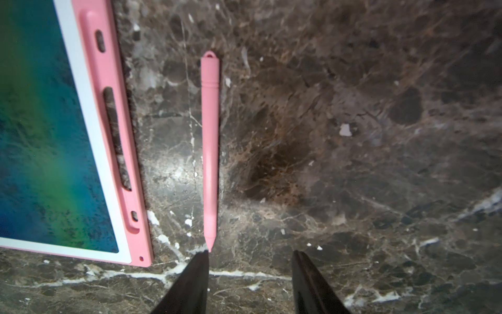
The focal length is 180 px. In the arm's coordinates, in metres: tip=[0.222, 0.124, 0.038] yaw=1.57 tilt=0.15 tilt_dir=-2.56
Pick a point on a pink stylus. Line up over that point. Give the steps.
Pink stylus: pixel (210, 62)
Where the gripper would land: (253, 224)
Error right in the picture ≈ -0.022 m
Error up in the picture ≈ 0.092 m
Picture right, in the arm's axes = (cos(yaw), sin(yaw)) = (cos(1.57), sin(1.57)) = (0.001, 1.000)
Picture up, in the arm's axes = (-sin(yaw), cos(yaw)) = (-1.000, 0.001)
Move = error right × picture right + error up × picture up = -0.022 × (0.001, 1.000) + 0.092 × (-1.000, 0.001) = (-0.092, -0.022) m
New position = tip + move = (0.222, 0.124) + (-0.092, -0.022) = (0.130, 0.102) m
Distance to move = √((-0.092)² + (-0.022)²) = 0.095 m
Lined up to begin with (within 0.02 m)? 0.095 ≥ 0.02, so no
